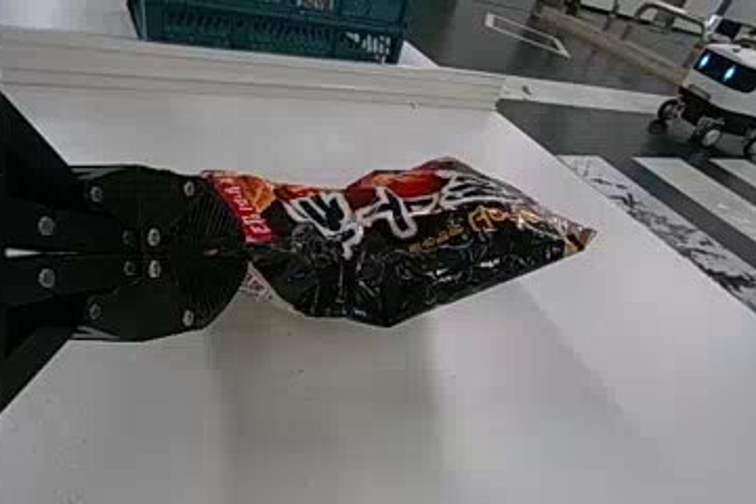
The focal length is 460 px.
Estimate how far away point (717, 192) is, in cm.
293.0
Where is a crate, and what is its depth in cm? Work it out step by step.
Location: (322, 28)
Edges: (137, 31), (404, 31)
Apparent span = 404 - 137 = 267 px
Physical span ≈ 29.1 cm
Depth = focal length * physical span / apparent span = 460 * 29.1 / 267 = 50.1 cm
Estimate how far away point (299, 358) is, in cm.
23.8
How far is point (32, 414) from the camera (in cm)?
18.2
